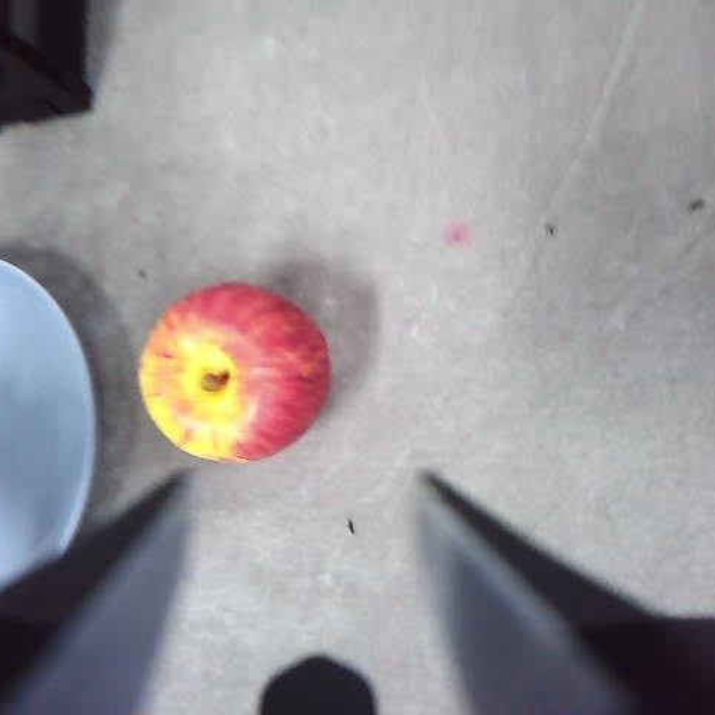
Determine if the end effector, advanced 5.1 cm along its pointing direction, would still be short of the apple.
yes
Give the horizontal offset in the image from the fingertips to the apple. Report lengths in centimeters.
2.6 cm left
